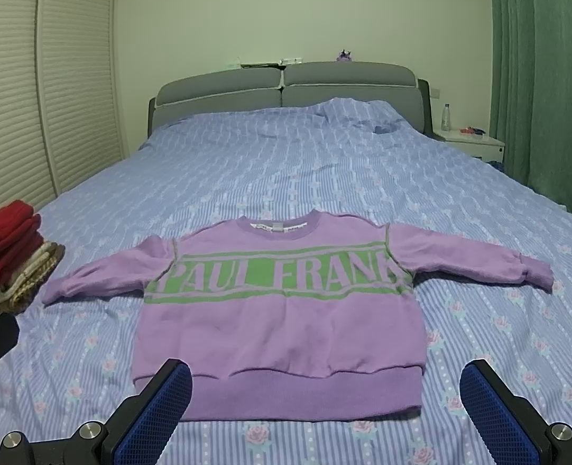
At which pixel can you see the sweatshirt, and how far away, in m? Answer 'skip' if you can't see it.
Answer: column 277, row 317, 0.385m
